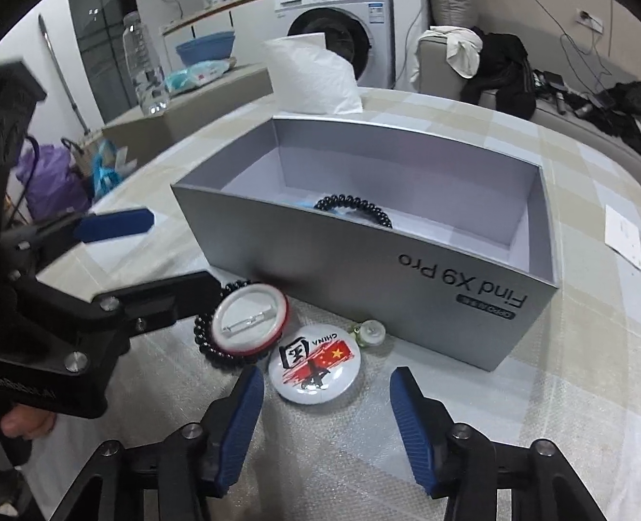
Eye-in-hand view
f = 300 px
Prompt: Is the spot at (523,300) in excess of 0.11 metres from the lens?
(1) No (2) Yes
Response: 1

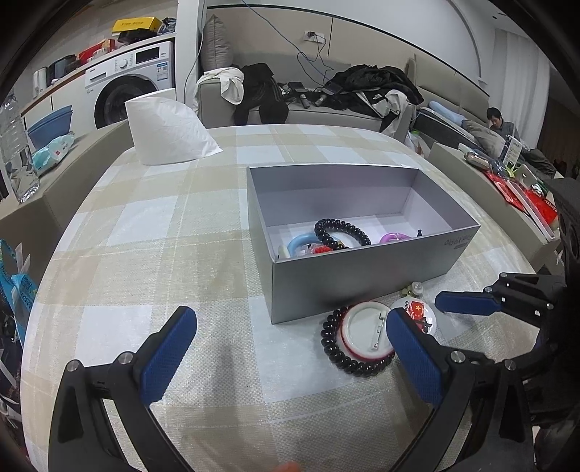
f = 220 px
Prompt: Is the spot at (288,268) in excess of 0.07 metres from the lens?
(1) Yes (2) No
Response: 1

